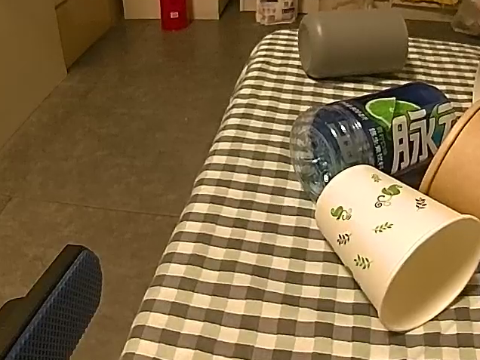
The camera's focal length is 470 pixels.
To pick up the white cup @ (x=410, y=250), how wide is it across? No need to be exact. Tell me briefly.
Probably around 58 millimeters.
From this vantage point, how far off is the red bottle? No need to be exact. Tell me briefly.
Roughly 1928 millimeters.
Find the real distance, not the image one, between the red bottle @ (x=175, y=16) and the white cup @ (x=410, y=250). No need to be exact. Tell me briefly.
Close to 1881 millimeters.
